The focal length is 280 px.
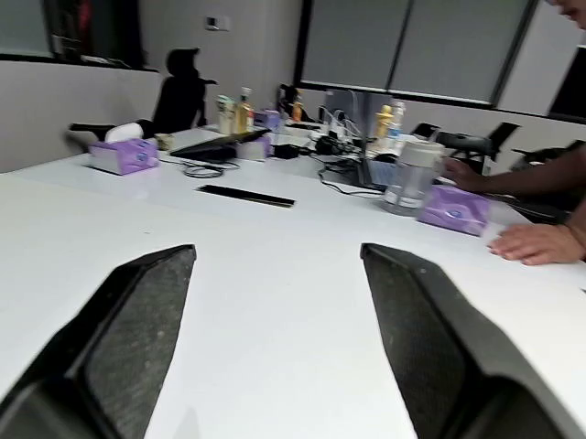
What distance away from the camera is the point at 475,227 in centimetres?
56.2

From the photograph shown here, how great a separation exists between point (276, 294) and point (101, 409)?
0.29 meters

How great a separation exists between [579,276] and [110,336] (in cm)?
68.0

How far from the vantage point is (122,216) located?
0.47m

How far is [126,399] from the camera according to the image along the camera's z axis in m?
0.06

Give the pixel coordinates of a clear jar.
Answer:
(409,174)

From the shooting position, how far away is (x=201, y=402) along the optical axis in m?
0.22

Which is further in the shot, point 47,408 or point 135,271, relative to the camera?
point 135,271

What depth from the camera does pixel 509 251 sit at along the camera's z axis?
508mm

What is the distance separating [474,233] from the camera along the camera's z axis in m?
0.57

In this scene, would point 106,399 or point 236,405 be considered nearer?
point 106,399

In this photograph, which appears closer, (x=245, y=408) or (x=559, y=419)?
(x=559, y=419)

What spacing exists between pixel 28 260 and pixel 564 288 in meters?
0.77

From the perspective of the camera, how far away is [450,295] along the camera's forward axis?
0.06 meters

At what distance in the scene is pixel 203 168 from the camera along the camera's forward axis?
74.8cm

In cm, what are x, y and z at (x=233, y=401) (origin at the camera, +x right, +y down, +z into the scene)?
(-4.4, 13.5, 22.6)

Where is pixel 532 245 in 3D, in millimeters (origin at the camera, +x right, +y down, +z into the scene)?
(445, 19, 504)

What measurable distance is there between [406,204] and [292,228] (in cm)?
28.3
